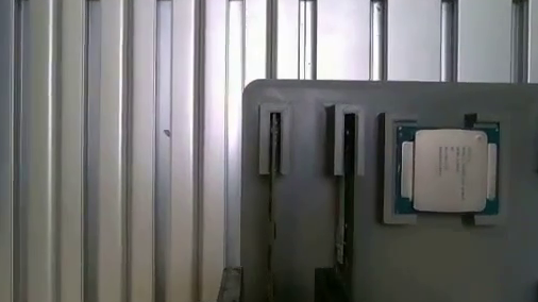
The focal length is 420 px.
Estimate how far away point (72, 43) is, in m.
0.236
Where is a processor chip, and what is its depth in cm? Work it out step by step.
Pixel: (451, 156)
Edge pixels: (450, 129), (450, 212)
Apparent size = 212 - 129 = 83 px
True size: about 4.2 cm
Depth = focal length * true size / apparent size = 420 * 4.2 / 83 = 21.3 cm
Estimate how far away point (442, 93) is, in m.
0.225
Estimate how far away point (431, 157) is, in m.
0.211
